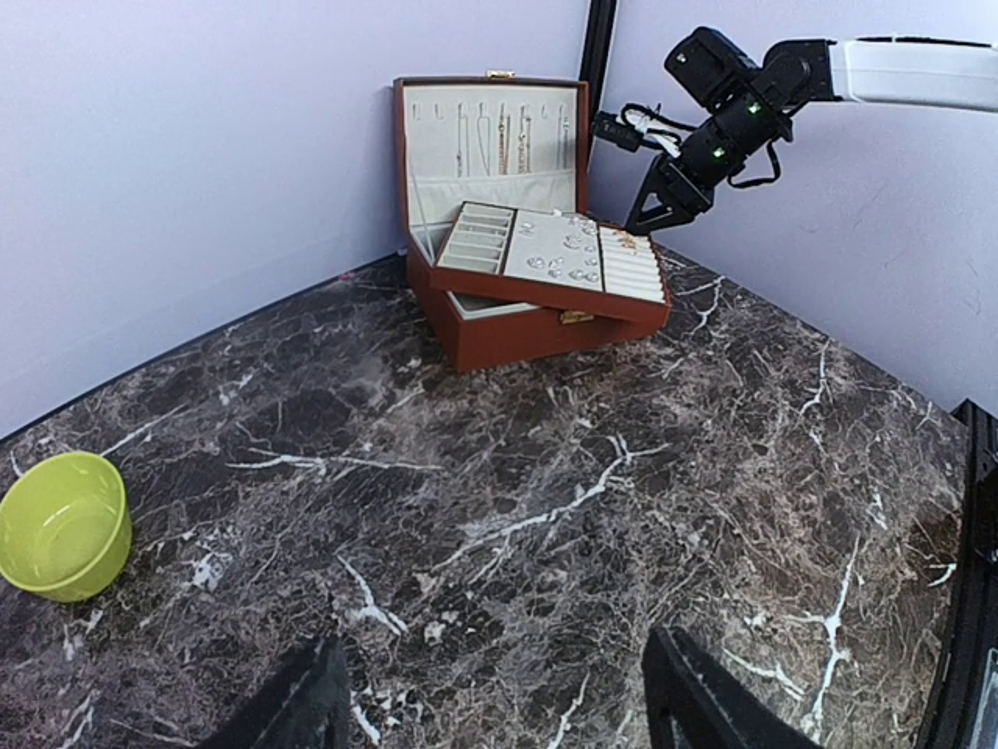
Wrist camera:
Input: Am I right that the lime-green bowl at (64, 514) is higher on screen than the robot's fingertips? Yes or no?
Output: Yes.
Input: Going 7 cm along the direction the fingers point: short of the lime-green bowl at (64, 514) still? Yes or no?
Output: Yes.
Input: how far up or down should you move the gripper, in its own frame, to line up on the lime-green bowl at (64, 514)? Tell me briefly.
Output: The gripper should go 13.0 cm down.
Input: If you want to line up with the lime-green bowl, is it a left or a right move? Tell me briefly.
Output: For the lime-green bowl, it's left.
